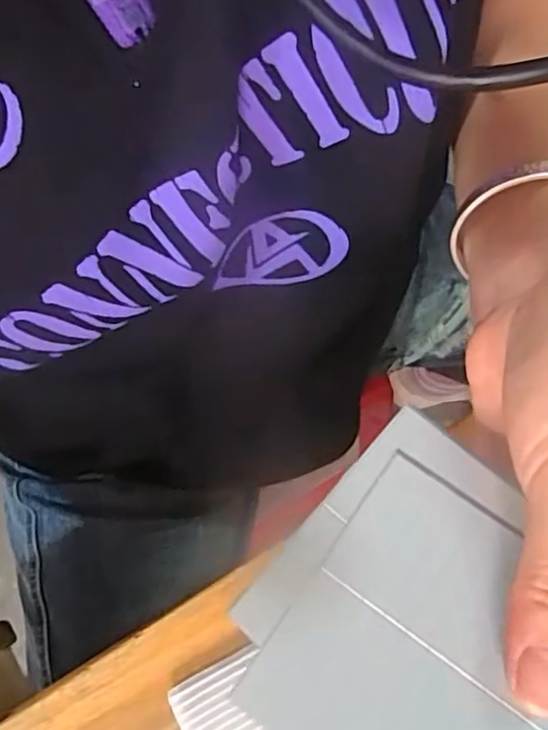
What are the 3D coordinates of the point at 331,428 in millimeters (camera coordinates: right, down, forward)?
(43, 46, 473)

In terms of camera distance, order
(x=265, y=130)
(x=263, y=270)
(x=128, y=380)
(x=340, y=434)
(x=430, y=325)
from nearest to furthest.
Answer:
(x=265, y=130) → (x=263, y=270) → (x=128, y=380) → (x=340, y=434) → (x=430, y=325)

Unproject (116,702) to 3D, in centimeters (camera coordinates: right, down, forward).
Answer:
(-5.4, 11.8, 22.5)

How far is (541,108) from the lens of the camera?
0.781ft

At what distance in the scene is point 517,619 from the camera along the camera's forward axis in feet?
0.510

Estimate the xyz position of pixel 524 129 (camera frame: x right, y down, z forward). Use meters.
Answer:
(0.092, -0.086, 0.240)

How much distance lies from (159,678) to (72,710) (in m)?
0.032

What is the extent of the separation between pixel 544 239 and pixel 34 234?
0.158 m

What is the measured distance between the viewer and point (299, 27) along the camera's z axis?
20.5 centimetres

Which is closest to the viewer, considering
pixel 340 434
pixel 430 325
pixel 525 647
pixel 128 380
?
pixel 525 647

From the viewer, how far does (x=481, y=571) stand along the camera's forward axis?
0.555 ft

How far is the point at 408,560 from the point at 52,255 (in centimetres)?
14.9

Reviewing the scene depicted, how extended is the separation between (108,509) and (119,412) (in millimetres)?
126

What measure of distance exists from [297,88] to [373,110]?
0.111ft

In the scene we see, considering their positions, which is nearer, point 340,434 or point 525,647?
point 525,647

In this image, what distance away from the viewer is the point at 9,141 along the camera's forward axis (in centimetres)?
18.9

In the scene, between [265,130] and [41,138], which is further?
[265,130]

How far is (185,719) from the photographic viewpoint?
22.1 cm

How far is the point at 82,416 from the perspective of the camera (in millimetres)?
385

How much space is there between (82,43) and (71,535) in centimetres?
38.6

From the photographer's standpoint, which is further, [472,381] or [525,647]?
[472,381]

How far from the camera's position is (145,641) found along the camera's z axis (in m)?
0.232

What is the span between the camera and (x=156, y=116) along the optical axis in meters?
0.205
